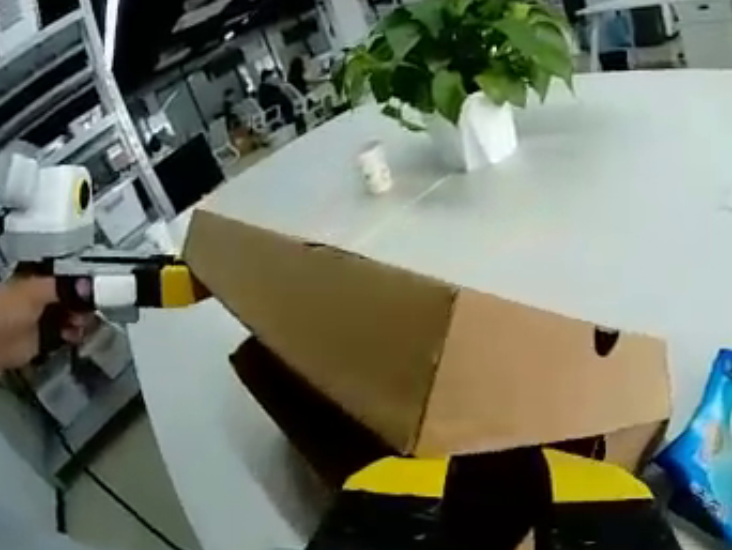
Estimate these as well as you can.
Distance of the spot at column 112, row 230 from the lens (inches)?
78 in
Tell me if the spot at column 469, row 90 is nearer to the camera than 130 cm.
Yes
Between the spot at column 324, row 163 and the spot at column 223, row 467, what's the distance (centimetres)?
93 cm
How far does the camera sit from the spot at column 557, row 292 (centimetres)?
39 cm
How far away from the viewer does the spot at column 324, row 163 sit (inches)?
47 in
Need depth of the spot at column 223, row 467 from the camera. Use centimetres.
40 cm
